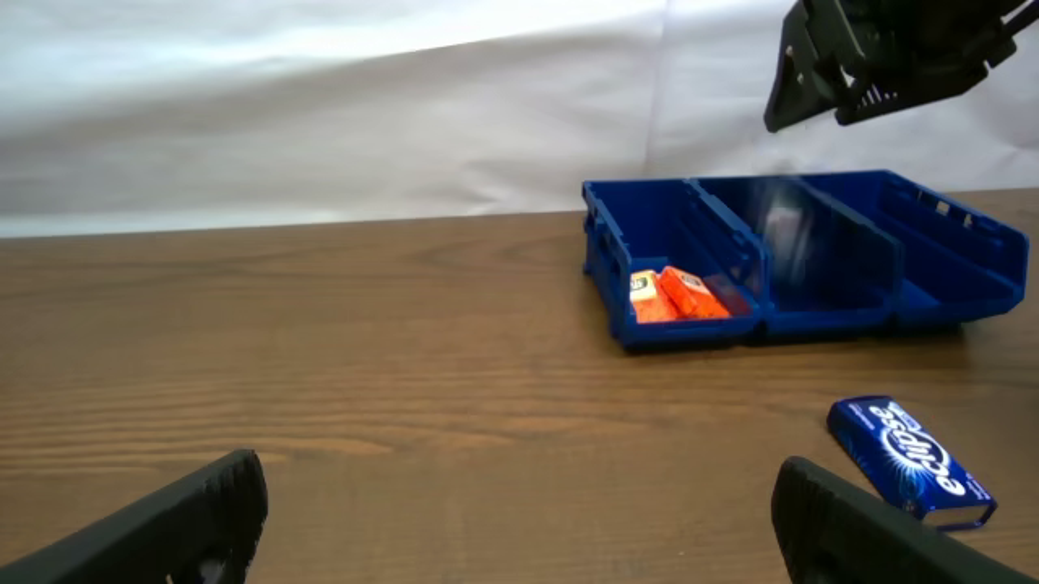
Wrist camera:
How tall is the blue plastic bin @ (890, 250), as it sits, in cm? 8.9 centimetres.
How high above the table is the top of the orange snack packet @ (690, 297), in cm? 4.8 centimetres.
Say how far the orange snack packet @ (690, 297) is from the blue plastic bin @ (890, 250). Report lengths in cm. 14.0 centimetres.
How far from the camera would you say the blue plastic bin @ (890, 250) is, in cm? 36.7 centimetres.
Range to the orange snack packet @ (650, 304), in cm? 39.0 centimetres.
